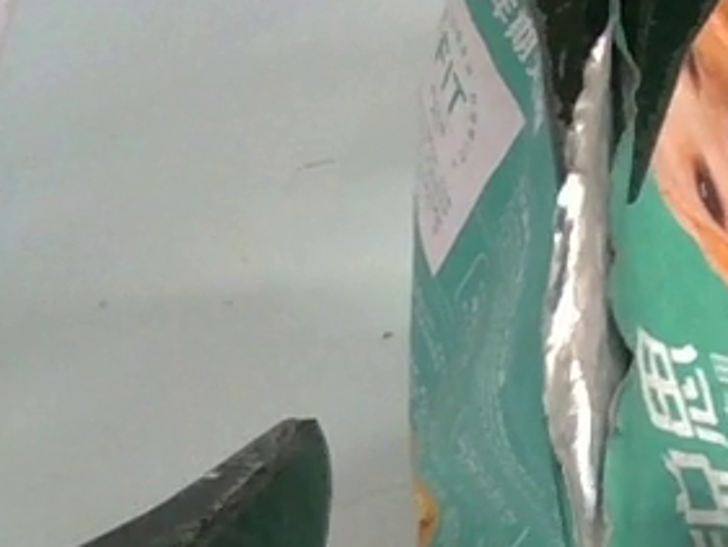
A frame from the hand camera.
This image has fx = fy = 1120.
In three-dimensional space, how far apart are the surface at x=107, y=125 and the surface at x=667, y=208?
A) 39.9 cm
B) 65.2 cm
B
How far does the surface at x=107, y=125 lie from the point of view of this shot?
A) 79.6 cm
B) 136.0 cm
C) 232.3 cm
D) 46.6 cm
A
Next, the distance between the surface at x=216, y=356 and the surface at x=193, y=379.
1.9 cm
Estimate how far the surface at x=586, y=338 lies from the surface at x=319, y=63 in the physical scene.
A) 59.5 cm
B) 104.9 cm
A
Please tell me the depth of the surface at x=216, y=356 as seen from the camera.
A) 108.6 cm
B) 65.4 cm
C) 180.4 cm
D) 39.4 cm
B
